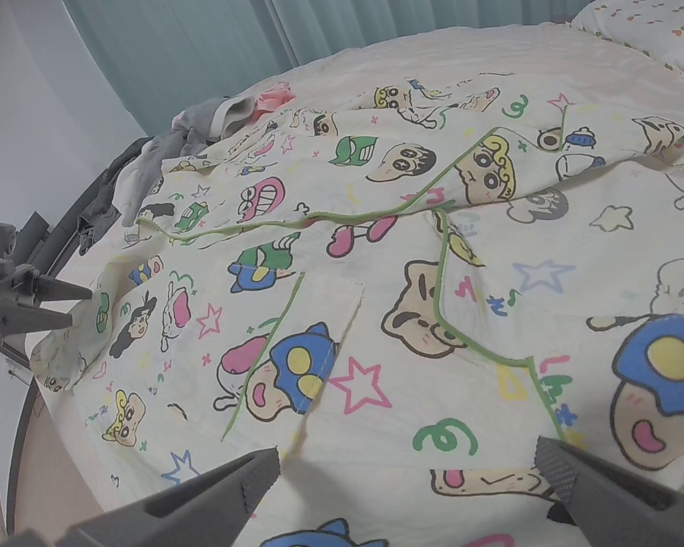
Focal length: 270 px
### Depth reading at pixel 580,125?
Approximately 123 mm

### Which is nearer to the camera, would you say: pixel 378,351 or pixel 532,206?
Pixel 378,351

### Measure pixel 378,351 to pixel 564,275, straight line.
Approximately 88 mm

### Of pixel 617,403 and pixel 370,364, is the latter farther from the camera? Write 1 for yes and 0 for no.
1

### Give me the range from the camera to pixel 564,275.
Approximately 93 mm

